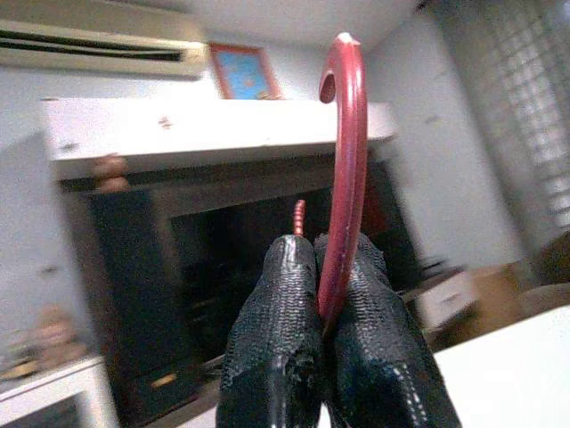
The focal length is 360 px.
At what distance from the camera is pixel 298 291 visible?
0.07 m

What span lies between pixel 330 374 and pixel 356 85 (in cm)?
5.2

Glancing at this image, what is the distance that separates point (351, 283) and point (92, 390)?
3.825 ft

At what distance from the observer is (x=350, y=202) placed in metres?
0.06

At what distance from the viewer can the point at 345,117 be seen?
62 millimetres

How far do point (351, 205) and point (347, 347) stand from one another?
0.02 metres

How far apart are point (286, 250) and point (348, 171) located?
0.084 feet

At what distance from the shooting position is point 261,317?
6.2 centimetres

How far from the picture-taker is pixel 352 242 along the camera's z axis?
6.3 centimetres

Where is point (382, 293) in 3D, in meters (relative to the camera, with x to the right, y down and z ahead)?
(0.018, 0.015, 0.065)

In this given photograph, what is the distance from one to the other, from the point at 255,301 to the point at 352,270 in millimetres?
20

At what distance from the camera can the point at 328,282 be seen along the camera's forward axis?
66 mm

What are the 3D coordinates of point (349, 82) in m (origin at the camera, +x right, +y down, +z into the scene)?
(0.012, -0.023, 0.063)

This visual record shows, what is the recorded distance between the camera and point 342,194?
62mm

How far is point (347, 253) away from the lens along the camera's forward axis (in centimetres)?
6.4

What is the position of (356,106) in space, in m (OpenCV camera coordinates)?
(0.013, -0.018, 0.062)

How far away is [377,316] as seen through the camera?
60 millimetres
